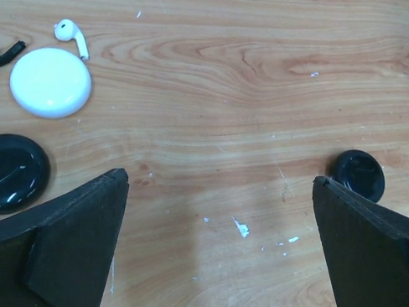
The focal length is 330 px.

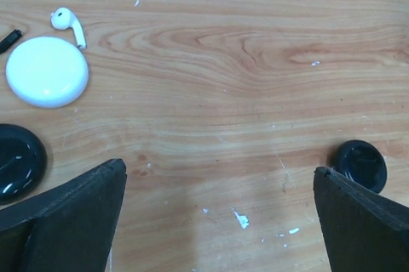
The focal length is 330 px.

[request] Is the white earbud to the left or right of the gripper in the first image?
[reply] left
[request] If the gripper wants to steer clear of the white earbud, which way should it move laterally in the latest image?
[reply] right
